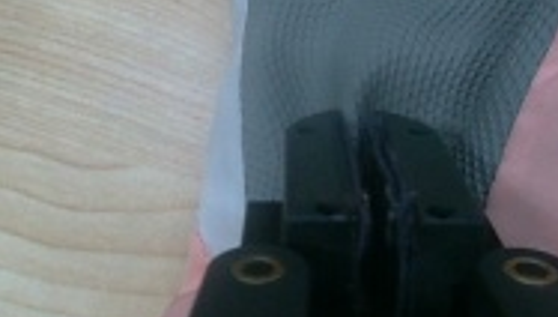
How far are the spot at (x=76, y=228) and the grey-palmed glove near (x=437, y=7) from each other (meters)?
0.091
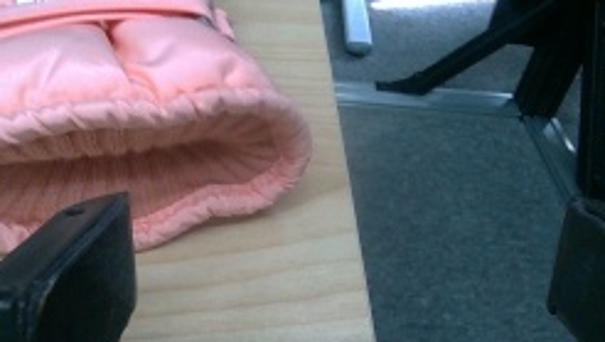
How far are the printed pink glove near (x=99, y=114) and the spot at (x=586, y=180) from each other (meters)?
1.158
